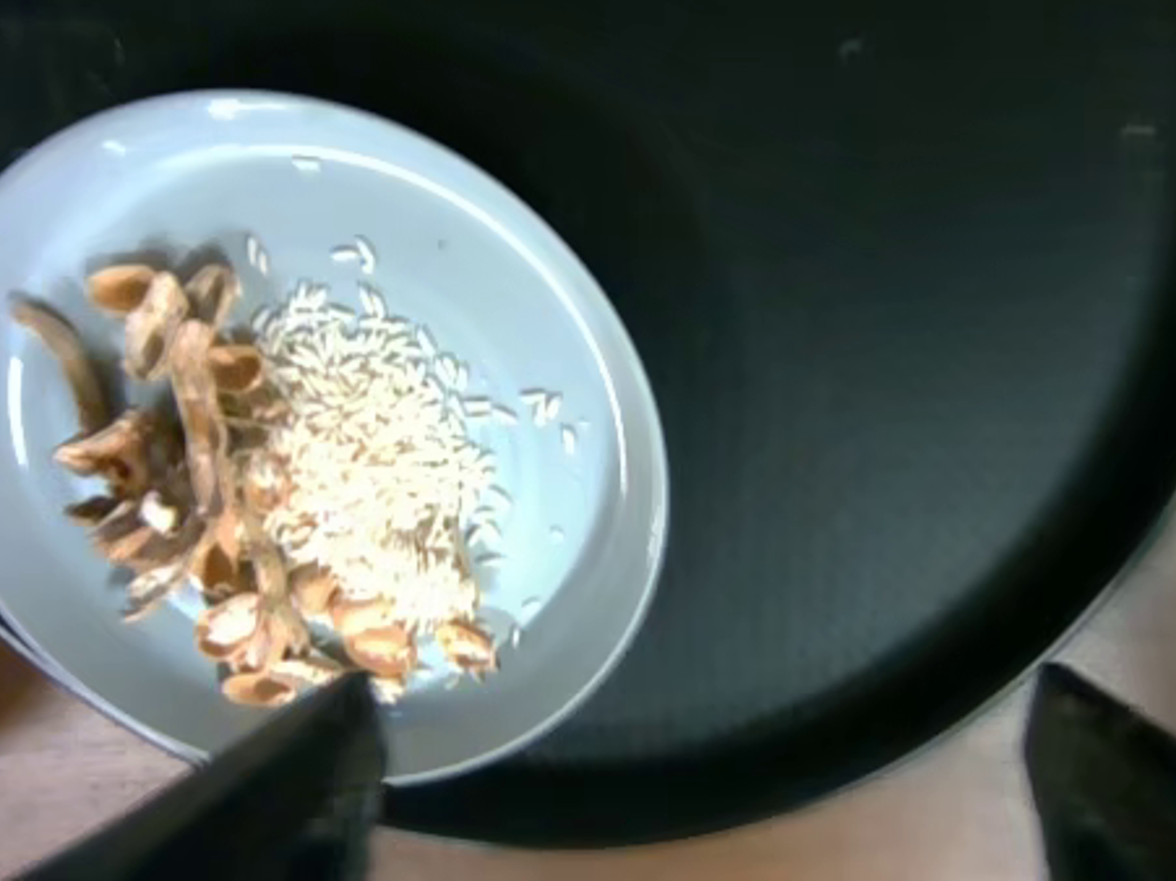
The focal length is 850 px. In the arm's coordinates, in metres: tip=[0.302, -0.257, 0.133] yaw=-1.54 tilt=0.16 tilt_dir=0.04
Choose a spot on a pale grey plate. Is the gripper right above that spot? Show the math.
Pale grey plate: at (196, 168)
Spot straight below the gripper: (709, 387)
Offset right in the picture ≈ -0.124 m
Offset up in the picture ≈ 0.056 m
Picture right, in the arm's axes = (cos(yaw), sin(yaw)) = (cos(-1.54), sin(-1.54)) = (0.031, -1.000)
Picture up, in the arm's axes = (-sin(yaw), cos(yaw)) = (1.000, 0.031)
Move = offset right × picture right + offset up × picture up = -0.124 × (0.031, -1.000) + 0.056 × (1.000, 0.031) = (0.052, 0.126) m
New position = tip + move = (0.302, -0.257) + (0.052, 0.126) = (0.354, -0.131) m
Length of the move = √(0.052² + 0.126²) = 0.136 m
Lined up (within 0.02 m)? 0.136 ≥ 0.02, so no
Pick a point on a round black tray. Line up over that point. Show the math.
Round black tray: at (903, 165)
Spot straight below the gripper: (709, 387)
Offset right in the picture ≈ 0.047 m
Offset up in the picture ≈ 0.059 m
Picture right, in the arm's axes = (cos(yaw), sin(yaw)) = (cos(-1.54), sin(-1.54)) = (0.031, -1.000)
Picture up, in the arm's axes = (-sin(yaw), cos(yaw)) = (1.000, 0.031)
Move = offset right × picture right + offset up × picture up = 0.047 × (0.031, -1.000) + 0.059 × (1.000, 0.031) = (0.060, -0.045) m
New position = tip + move = (0.302, -0.257) + (0.060, -0.045) = (0.362, -0.302) m
Length of the move = √(0.060² + (-0.045)²) = 0.075 m
Already lined up (within 0.02 m)? 0.075 ≥ 0.02, so no
